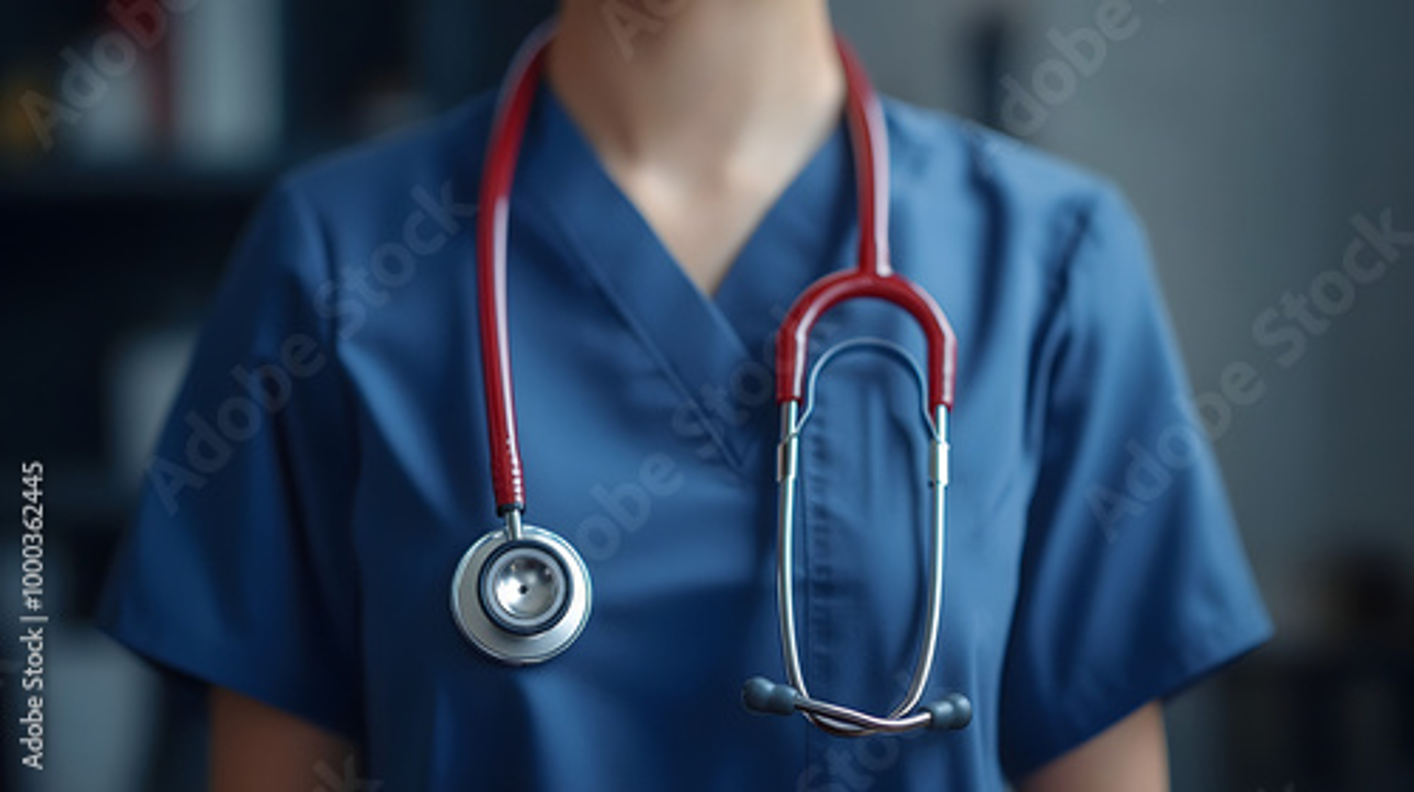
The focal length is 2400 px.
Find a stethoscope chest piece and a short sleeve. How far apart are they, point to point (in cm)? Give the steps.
Stethoscope chest piece: pixel (521, 595), depth ~ 93.0 cm
Short sleeve: pixel (1115, 516), depth ~ 100.3 cm
Gap across the image ~ 24.4 cm
Depth gap = 100.3 - 93.0 = 7.3 cm
Distance = sqrt(gap across the image**2 + depth gap**2) = sqrt(24.4**2 + 7.3**2) = 25.5 cm
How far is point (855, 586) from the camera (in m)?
0.951
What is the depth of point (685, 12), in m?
0.988
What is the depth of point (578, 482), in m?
0.959
